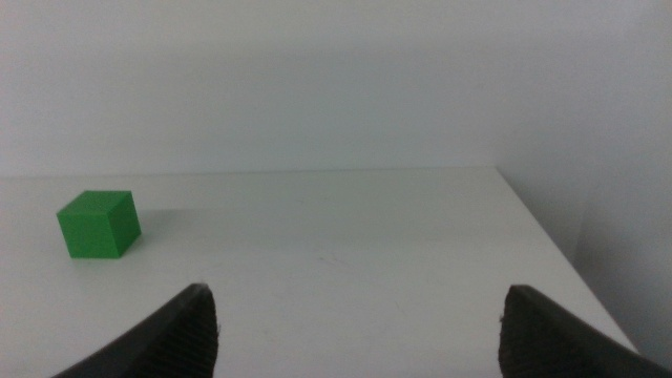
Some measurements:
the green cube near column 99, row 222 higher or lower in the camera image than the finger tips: Higher.
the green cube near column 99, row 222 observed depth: 45.4 cm.
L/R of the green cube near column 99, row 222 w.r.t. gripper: Left.
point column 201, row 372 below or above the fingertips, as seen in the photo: Below.
